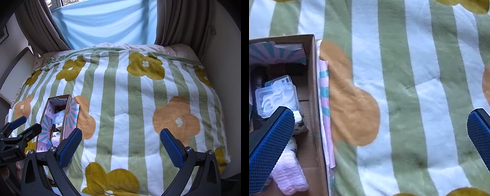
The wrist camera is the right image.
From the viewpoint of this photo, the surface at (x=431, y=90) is 0.467 meters away.
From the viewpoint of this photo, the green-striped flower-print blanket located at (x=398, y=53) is 0.490 meters away.
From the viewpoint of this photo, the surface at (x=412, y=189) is 0.370 meters away.
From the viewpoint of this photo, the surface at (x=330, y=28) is 0.501 meters away.
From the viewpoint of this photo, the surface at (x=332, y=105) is 0.438 meters away.
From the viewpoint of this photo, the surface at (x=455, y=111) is 0.449 meters away.
